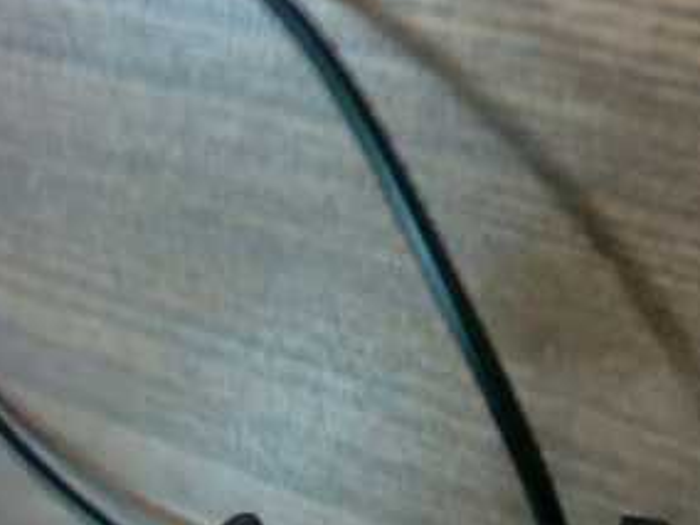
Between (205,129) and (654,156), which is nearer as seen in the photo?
(654,156)

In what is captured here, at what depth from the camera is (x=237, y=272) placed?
0.431 feet

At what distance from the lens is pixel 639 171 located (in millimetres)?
98

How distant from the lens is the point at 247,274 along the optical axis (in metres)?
0.131

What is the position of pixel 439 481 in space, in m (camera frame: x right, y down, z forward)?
(0.015, 0.035, 0.126)

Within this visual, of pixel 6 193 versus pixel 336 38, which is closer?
pixel 336 38

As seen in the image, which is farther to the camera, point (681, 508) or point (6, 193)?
point (6, 193)

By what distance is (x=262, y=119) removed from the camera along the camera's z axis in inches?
4.75

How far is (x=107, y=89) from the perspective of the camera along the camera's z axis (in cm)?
13.2

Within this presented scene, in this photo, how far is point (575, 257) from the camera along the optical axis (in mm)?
105

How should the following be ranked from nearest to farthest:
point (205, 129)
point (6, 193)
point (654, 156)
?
point (654, 156), point (205, 129), point (6, 193)

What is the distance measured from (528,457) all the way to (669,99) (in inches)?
2.21

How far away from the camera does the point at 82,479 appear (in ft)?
0.538

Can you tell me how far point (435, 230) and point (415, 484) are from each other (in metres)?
0.043

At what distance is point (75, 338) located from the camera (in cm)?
15.2

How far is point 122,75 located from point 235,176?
0.079 ft

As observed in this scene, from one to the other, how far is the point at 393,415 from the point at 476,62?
5.6 centimetres

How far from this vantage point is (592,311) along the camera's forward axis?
0.349 ft

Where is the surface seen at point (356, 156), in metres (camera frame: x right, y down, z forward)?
(0.001, -0.015, 0.115)

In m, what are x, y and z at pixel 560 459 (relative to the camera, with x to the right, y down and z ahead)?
(0.031, 0.029, 0.115)

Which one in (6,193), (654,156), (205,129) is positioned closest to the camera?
(654,156)

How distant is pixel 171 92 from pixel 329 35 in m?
0.029

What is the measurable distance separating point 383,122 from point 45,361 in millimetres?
85
